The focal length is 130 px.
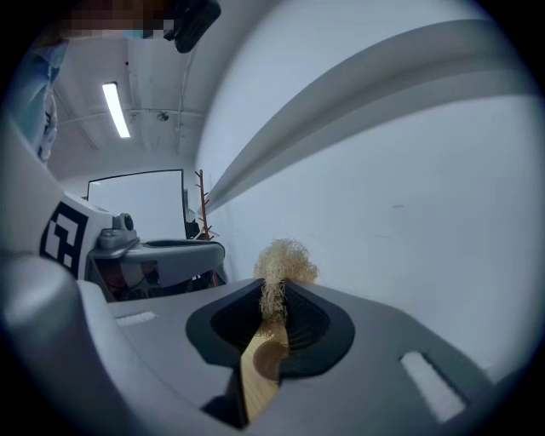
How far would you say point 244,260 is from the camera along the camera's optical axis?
111.1cm

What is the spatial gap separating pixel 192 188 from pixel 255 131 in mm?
3101

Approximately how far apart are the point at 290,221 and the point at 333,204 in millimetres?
233

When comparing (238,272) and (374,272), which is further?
(238,272)

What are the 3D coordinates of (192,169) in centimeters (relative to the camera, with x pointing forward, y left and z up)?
(286.8, 210.4, 119.8)

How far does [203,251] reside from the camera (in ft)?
0.396

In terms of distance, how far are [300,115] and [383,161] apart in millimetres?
339

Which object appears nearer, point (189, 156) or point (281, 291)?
point (281, 291)

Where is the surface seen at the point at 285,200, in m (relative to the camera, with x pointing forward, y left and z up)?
(0.624, -0.057, 0.078)

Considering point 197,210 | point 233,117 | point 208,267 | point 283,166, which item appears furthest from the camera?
point 197,210

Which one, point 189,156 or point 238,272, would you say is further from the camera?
point 189,156

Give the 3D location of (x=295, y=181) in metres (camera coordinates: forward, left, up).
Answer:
(0.558, -0.098, 0.155)

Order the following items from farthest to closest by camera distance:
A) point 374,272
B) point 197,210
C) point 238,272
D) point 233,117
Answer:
point 197,210 → point 238,272 → point 233,117 → point 374,272

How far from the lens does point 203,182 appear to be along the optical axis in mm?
1600

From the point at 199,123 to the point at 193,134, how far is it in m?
0.371

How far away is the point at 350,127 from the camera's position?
33.7 centimetres

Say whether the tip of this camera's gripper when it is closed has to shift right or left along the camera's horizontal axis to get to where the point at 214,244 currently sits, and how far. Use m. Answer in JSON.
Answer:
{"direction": "left", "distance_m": 0.060}

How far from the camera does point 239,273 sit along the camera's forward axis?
4.187 feet

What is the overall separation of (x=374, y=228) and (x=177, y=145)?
368.4cm

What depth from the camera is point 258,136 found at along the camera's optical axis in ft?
1.743

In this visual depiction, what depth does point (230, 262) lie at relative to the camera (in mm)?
1467

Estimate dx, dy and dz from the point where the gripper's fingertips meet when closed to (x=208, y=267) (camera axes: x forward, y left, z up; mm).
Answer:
(17, 63, -2)

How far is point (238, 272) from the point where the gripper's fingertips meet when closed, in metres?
1.345

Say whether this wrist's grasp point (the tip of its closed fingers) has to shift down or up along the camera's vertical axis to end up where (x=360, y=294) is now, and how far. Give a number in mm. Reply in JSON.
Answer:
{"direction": "down", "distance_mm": 227}

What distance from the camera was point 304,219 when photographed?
0.549 metres

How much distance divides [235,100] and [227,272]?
1.867 m

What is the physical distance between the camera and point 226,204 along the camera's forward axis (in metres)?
1.308
